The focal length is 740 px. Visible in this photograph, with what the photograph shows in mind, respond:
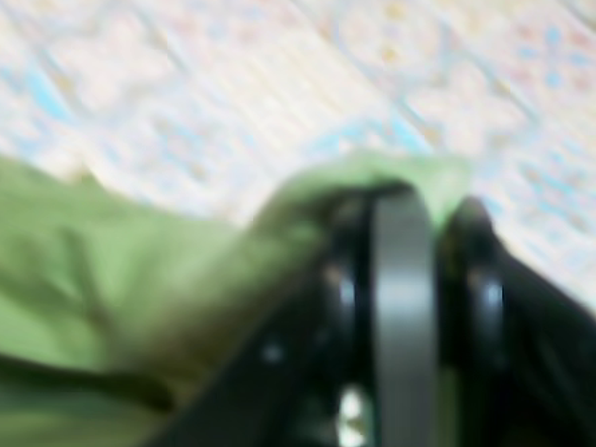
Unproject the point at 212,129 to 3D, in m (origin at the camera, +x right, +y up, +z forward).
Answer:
(-0.052, 0.060, 0.498)

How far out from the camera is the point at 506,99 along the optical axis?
506 millimetres

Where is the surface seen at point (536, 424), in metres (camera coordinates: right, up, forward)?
(0.027, -0.022, 0.077)

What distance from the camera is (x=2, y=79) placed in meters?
0.52

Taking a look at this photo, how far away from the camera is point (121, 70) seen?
526mm

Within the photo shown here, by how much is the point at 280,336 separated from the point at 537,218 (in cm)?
39.8

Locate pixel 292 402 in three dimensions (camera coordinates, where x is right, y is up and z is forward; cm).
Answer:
(0.0, -1.9, 7.7)

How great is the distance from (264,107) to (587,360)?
17.49 inches

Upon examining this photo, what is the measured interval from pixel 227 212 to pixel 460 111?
17.3cm

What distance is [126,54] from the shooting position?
533mm

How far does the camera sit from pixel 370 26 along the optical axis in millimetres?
545

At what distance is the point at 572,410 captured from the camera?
0.07 meters

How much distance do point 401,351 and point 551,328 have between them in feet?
0.07

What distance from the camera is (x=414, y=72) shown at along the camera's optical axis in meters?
0.52

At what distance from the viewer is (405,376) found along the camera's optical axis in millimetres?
96

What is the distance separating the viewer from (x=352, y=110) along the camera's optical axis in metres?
0.51
